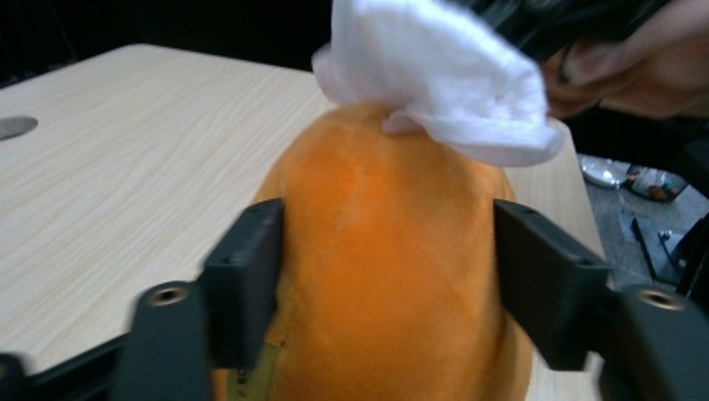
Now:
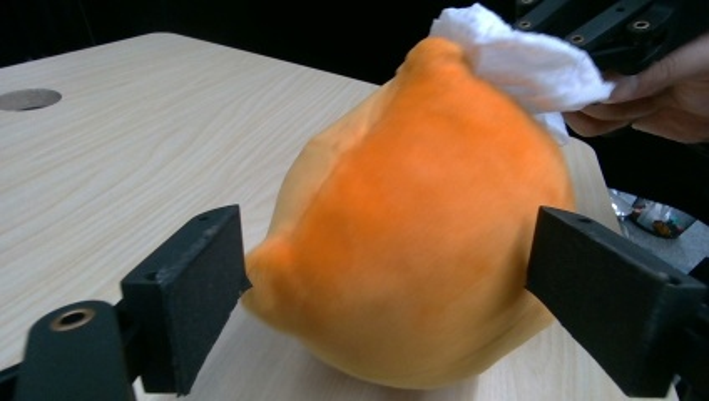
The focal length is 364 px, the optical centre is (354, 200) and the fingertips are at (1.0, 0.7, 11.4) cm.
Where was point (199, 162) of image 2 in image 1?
[176, 178]
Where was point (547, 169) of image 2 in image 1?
[491, 170]
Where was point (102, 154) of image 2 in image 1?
[81, 177]
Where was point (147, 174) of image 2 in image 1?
[126, 194]
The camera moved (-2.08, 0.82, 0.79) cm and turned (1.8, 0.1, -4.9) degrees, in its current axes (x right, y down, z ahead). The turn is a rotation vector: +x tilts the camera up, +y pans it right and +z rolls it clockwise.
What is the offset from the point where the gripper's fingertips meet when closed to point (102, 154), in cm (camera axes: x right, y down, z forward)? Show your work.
In image 1: (81, 177)
Lens distortion: small
Corrected for the turn = (81, 177) rotated by (-1.8, -0.1, 4.9) degrees = (83, 165)
Disparity in x = 83 - 102 = -19 px
Pixels from centre = 83 - 354 = -271 px
Depth = (focal length × move right - pixels from centre × move ahead) / disparity = (364 × (-2.08) - (-271) × 0.79) / (-19) = (-757.12 - (-214.09)) / (-19) = -543.03 / (-19) = 28.6 cm
Right of the camera ≈ -20.0 cm
Down from the camera ≈ -3.7 cm
From the fingertips = (right, down, depth) - fingertips = (-20.0, -3.7, 28.6) - (1.0, 0.7, 11.4) = (-21.0, -4.4, 17.2) cm
If I closed now, would that point be between the fingertips? no
